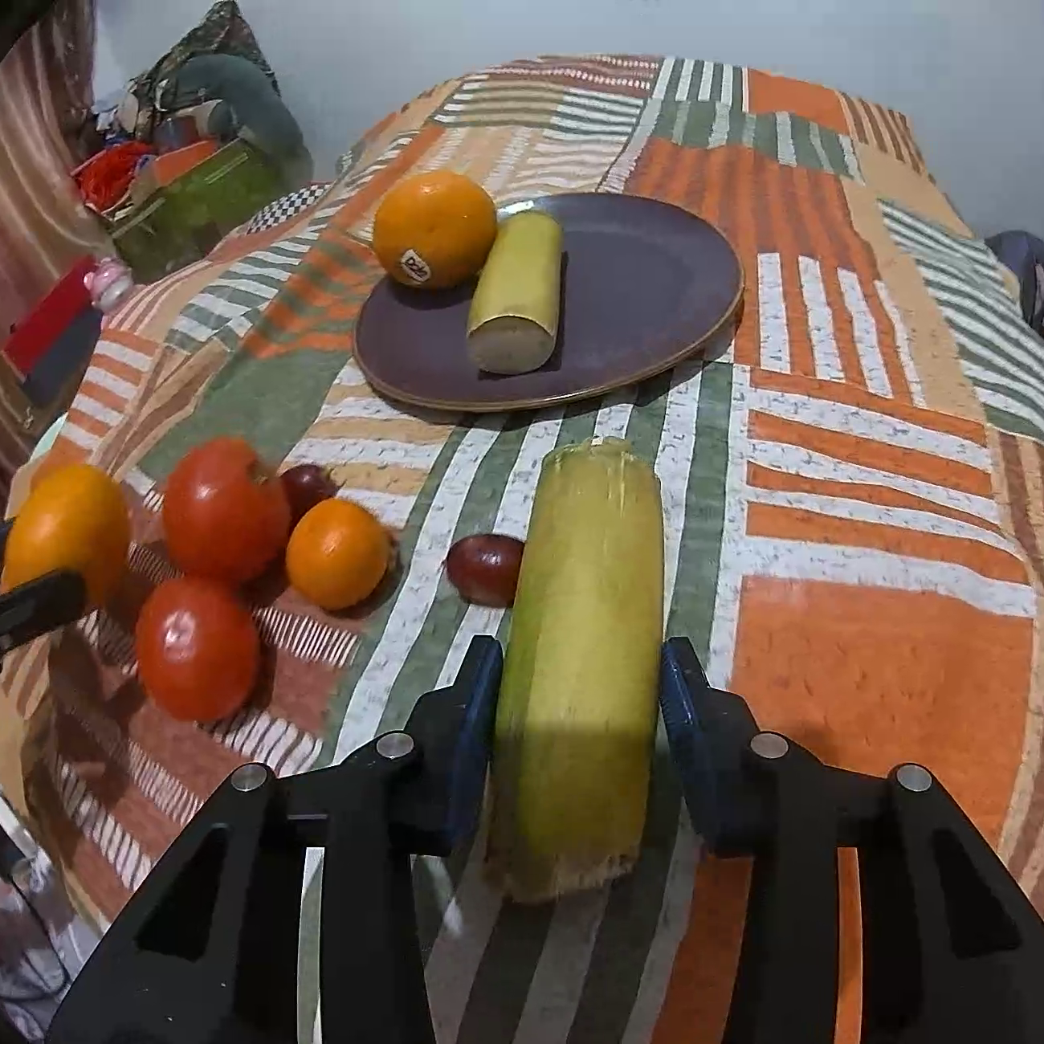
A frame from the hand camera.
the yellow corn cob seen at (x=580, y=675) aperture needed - 3.2 cm
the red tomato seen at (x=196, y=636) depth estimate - 11.2 cm
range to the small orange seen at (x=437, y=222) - 20.3 cm
